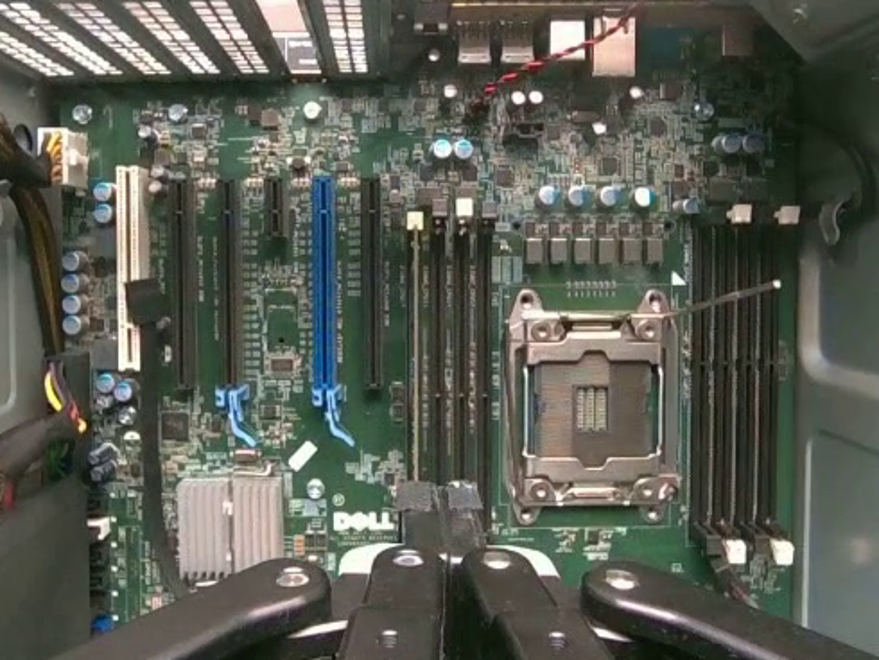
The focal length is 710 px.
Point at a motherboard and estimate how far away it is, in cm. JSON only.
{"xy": [521, 293], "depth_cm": 30.7}
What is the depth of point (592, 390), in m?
0.307
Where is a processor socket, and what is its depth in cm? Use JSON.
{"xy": [592, 377], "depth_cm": 30.6}
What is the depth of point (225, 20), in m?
0.229
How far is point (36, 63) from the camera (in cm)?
27.6
